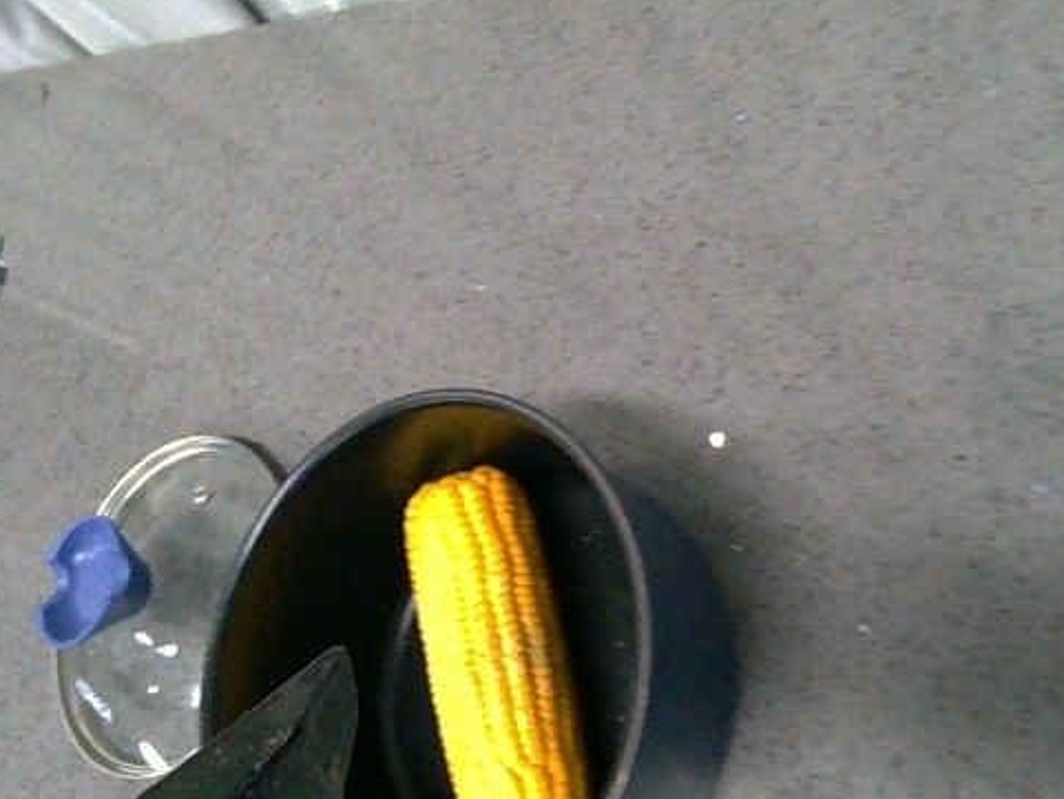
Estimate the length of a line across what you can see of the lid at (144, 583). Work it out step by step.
Actual span ≈ 17.0 cm
Edges: (92, 760), (188, 438)
Span in pixels = √((188 - 92)² + (760 - 438)²) = 336 px
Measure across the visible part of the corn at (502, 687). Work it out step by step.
Actual span ≈ 4.6 cm
Edges: (435, 701), (567, 674)
Span in pixels = √((567 - 435)² + (701 - 674)²) = 135 px
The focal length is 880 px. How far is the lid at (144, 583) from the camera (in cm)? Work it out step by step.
Depth = focal length · actual span / span in pixels = 880 · 17.0 / 336 = 44.5 cm
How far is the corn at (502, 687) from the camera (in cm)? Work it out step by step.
Depth = focal length · actual span / span in pixels = 880 · 4.6 / 135 = 30.0 cm
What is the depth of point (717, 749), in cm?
28.7
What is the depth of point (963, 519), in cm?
28.5
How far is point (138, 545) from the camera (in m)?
0.474
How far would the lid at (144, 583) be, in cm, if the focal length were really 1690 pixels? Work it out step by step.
Depth = focal length · actual span / span in pixels = 1690 · 17.0 / 336 = 85.5 cm
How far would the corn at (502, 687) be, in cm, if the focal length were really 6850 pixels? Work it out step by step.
Depth = focal length · actual span / span in pixels = 6850 · 4.6 / 135 = 233.4 cm
